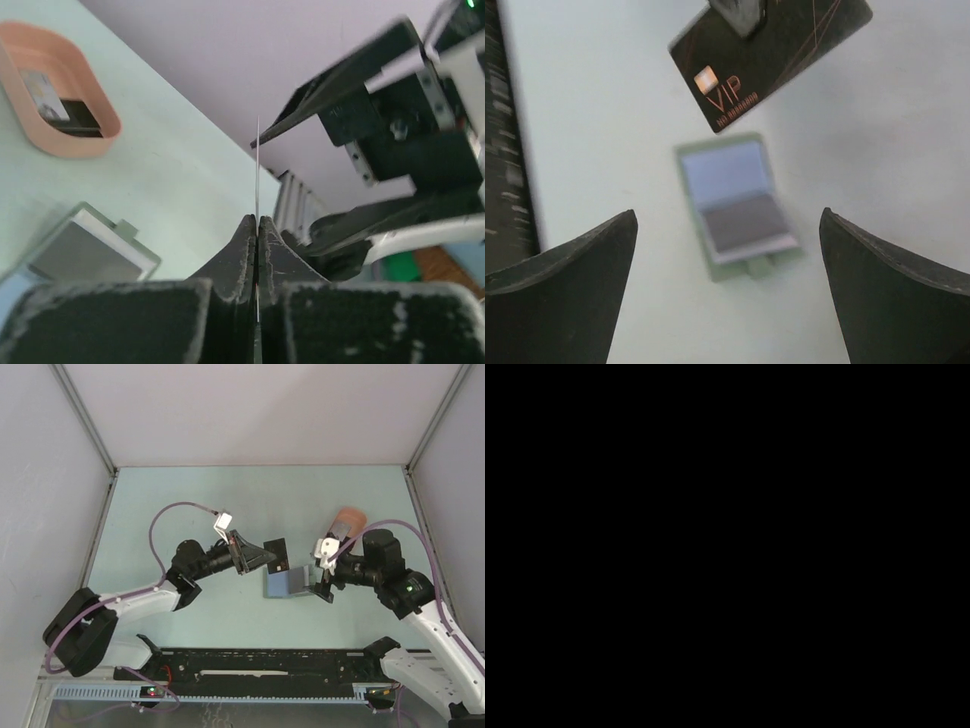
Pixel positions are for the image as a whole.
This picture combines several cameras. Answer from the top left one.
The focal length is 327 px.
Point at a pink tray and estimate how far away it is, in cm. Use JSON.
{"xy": [60, 143], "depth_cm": 35.8}
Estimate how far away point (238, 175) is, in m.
0.63
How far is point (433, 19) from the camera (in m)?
0.58
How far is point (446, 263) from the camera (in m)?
0.72
